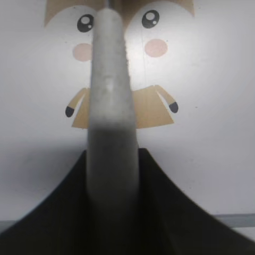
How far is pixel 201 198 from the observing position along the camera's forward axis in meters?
0.162

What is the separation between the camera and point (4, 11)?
156mm

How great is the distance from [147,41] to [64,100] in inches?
2.44

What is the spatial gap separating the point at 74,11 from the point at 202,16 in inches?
2.99

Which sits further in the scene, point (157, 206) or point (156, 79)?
point (156, 79)

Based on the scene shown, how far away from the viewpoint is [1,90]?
0.525 ft

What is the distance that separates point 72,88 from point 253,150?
114mm

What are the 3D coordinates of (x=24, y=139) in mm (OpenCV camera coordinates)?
(-65, 8, 162)

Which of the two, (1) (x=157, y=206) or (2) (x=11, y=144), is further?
(2) (x=11, y=144)

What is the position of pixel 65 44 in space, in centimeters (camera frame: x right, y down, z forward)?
(-3.8, -5.1, 15.6)

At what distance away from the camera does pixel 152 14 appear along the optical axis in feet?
0.501

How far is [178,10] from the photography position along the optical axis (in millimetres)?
152

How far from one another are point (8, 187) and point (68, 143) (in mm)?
48

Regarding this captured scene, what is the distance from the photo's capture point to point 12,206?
16.6 cm

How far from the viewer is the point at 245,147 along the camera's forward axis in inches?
6.23

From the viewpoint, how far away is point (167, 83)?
15.6 cm
